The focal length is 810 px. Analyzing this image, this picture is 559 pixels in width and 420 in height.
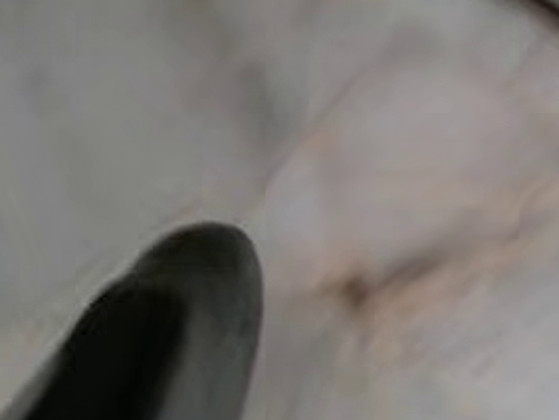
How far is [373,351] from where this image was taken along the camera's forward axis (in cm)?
67.3

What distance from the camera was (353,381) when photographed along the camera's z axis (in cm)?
67.3

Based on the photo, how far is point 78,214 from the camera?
81.4 centimetres

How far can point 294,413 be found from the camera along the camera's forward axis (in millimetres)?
680

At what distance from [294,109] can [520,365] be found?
0.308 m

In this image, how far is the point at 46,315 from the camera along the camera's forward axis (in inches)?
31.28

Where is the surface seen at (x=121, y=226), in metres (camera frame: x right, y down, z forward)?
(-0.147, 0.017, 0.790)

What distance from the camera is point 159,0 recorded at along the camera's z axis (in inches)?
33.08

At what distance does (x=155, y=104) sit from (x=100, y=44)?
0.311ft

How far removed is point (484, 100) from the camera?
0.696 m

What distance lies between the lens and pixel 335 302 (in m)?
0.689

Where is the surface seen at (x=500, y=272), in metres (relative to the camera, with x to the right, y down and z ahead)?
(0.187, 0.054, 0.660)

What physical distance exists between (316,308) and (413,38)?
0.263 m

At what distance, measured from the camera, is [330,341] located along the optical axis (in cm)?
68.4

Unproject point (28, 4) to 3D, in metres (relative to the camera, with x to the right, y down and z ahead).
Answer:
(-0.257, -0.214, 0.874)
